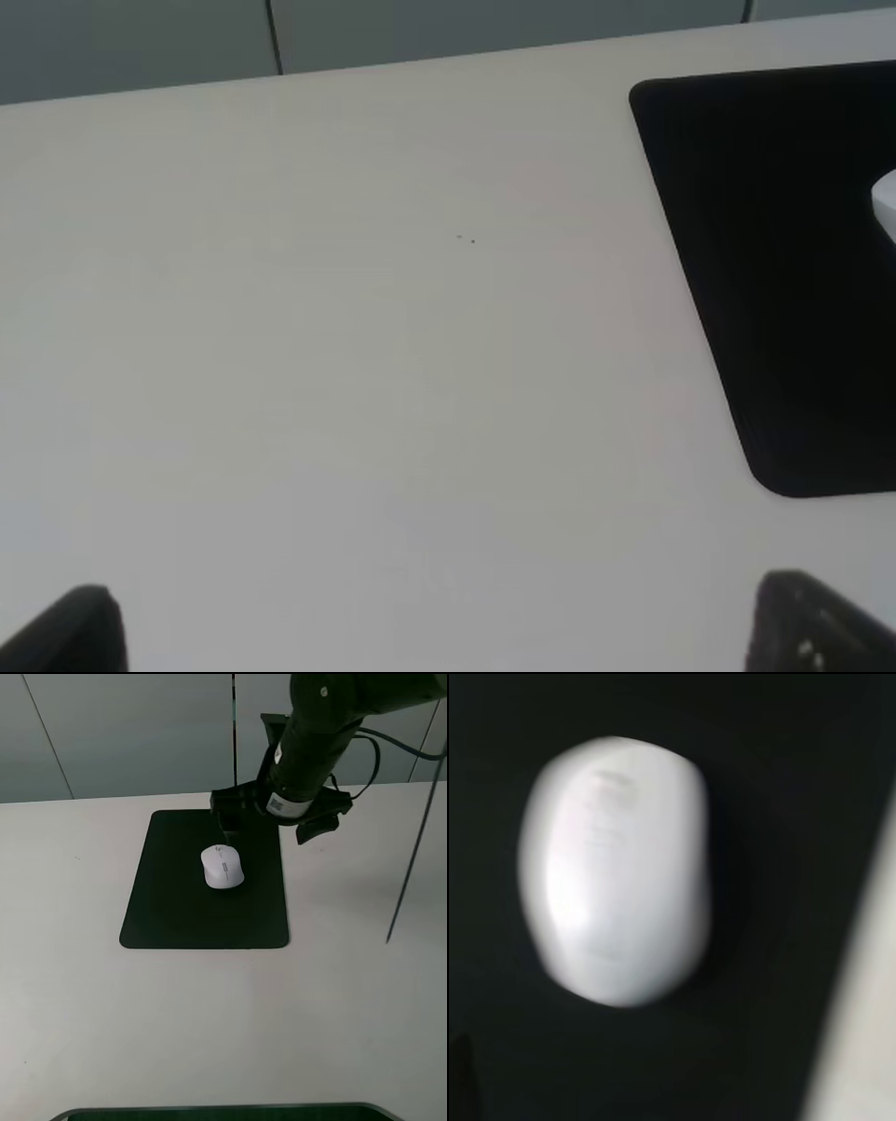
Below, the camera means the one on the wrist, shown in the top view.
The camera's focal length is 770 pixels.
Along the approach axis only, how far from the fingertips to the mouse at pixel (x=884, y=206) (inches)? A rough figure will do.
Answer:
Around 14 in.
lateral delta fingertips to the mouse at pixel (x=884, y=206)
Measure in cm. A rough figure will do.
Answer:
Right: 28 cm.
